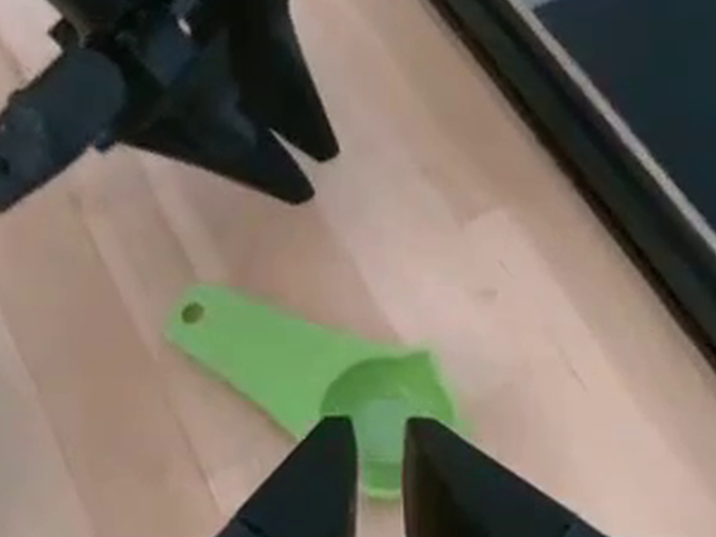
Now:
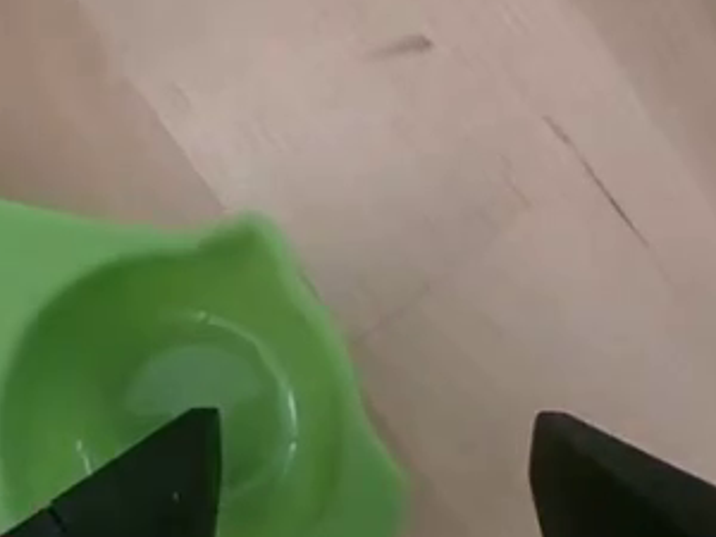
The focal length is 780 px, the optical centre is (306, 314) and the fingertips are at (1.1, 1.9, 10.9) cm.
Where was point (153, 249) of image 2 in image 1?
[387, 355]
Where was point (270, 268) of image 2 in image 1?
[432, 368]
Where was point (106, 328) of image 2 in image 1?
[360, 385]
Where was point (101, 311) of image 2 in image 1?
[359, 378]
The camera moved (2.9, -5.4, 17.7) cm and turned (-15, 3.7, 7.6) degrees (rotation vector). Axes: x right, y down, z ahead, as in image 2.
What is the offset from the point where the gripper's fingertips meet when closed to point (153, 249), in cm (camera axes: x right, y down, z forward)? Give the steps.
Match in image 1: (387, 355)
Lens distortion: small
Corrected for the turn = (387, 355) rotated by (15, -3.7, -7.6) degrees = (328, 141)
Shift in x = 328 - 153 = 175 px
Pixels from centre = 328 - 306 = 22 px
Depth = (focal length * move right - pixels from centre * move ahead) / shift = (780 * 2.9 - 22 * 17.7) / 175 = (2262 - 389.4) / 175 = 1872.6 / 175 = 10.7 cm
Right of the camera = (x - centre x) * depth / focal length = (153 - 306) * 10.7 / 780 = -2.1 cm
Down from the camera = (y - centre y) * depth / focal length = (249 - 314) * 10.7 / 780 = -0.9 cm
Offset = (right, down, depth) - fingertips = (-2.1, -0.9, 10.7) - (1.1, 1.9, 10.9) = (-3.2, -2.8, -0.2) cm
Would the fingertips close on that exact spot? no
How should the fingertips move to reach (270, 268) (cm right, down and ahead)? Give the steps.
Match in image 1: (432, 368)
Lens distortion: small
Corrected for the turn = (432, 368) rotated by (15, -3.7, -7.6) degrees = (375, 149)
Shift in y = 149 - 268 = -119 px
Pixels from centre = 149 - 314 = -165 px
Depth = (focal length * move down - pixels from centre * move ahead) / shift = (780 * (-5.4) - (-165) * 17.7) / (-119) = (-4212 - (-2920.5)) / (-119) = -1291.5 / (-119) = 10.9 cm
Right of the camera = (x - centre x) * depth / focal length = (270 - 306) * 10.9 / 780 = -0.5 cm
Down from the camera = (y - centre y) * depth / focal length = (268 - 314) * 10.9 / 780 = -0.6 cm
Offset = (right, down, depth) - fingertips = (-0.5, -0.6, 10.9) - (1.1, 1.9, 10.9) = (-1.6, -2.5, 0.0) cm
Would the fingertips close on that exact spot? no
